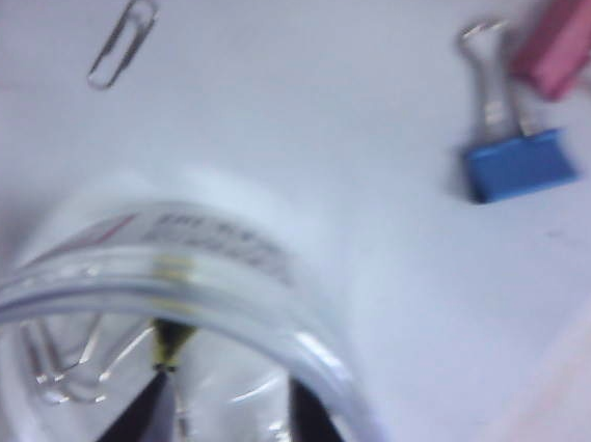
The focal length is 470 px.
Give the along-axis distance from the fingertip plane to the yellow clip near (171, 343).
0.034 metres
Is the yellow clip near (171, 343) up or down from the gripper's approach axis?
down
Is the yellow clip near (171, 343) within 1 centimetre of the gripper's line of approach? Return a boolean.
false
